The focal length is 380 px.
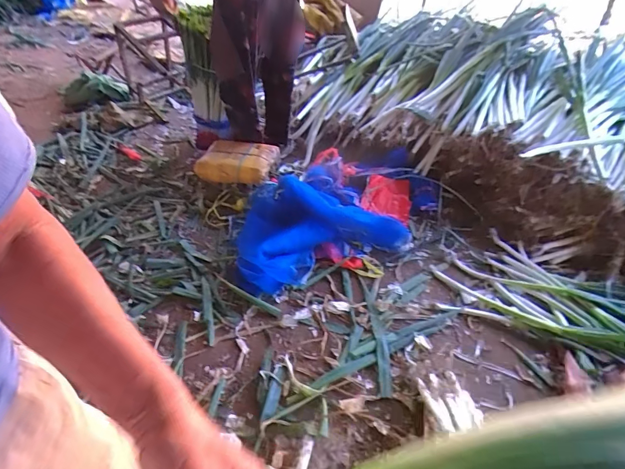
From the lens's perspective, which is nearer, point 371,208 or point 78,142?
point 371,208

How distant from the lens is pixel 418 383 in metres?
1.075

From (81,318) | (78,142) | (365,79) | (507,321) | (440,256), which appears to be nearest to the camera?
(81,318)

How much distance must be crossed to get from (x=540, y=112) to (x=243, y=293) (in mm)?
1286

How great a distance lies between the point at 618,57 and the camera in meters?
1.353

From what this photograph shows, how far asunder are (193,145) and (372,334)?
143.4 centimetres

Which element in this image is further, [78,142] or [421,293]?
[78,142]

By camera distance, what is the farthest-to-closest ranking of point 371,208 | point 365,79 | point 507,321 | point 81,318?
point 365,79, point 371,208, point 507,321, point 81,318

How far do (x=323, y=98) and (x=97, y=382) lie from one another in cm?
199.2

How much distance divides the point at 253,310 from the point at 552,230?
113.4cm

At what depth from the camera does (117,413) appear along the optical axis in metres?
0.313

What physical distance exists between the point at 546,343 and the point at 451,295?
313mm

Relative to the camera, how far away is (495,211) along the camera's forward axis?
61.25 inches

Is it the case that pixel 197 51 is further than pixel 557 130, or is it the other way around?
pixel 197 51

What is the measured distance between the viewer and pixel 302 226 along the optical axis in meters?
1.478

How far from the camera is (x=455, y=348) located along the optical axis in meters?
1.204

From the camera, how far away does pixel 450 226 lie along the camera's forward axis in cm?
165.7

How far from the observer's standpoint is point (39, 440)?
1.458 feet

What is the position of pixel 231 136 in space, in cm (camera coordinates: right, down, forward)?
(-39.2, -47.5, 185.2)

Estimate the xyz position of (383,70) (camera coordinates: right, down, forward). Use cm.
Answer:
(37.1, -85.6, 199.9)

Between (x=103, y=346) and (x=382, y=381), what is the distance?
953 mm

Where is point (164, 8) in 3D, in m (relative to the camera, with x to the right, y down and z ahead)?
(-0.576, -0.877, 1.481)

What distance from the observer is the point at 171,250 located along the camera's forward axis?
1498 millimetres
